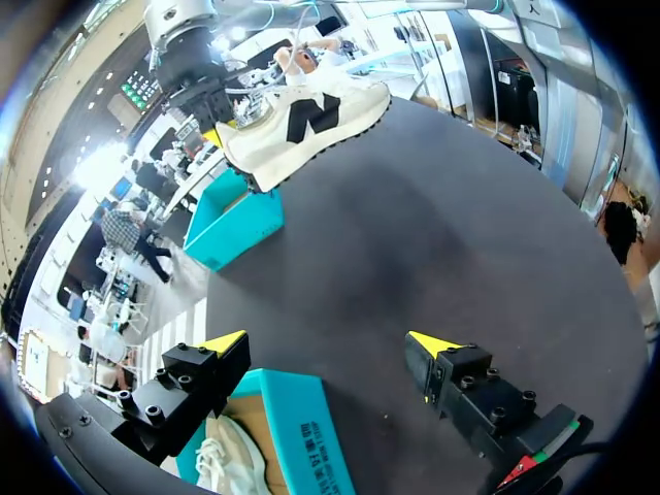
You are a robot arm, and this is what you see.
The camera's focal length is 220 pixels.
how far behind the shoe located at (309, 119), depth-wise, is point (386, 229)? I need it in cm. Just the number.
18.1
Tell me how far it is between the shoe located at (309, 119) and point (494, 255). I need it in cm. Just the number.
36.4
Need depth of point (200, 288) from the camera. I need it in cm. Just the number.
214.1
